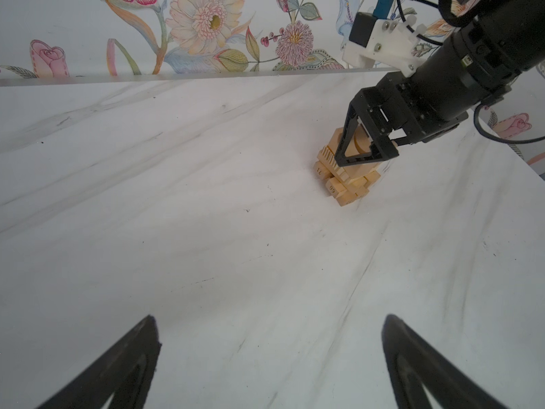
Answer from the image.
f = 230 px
What distance separates the surface at (395, 345) from the surface at (84, 312)? -> 27.6 cm
Need depth of the surface at (514, 204) from the camera. -> 42.1 cm
How far from the camera would you say the surface at (41, 50) is? -> 36.1 cm
I need the actual distance from the surface at (352, 215) to the surface at (37, 389), not the on-screen one. -> 37.3 cm
Between the surface at (395, 345) and the surface at (84, 312), which is nearer the lens? -> the surface at (395, 345)
how far away is the surface at (114, 292) from the surface at (41, 50) -> 39.8 cm
Given the surface at (352, 215) and the surface at (114, 292), return the one farther from the camera. -> the surface at (352, 215)
Camera distance of the surface at (37, 389)? -> 19.7 cm
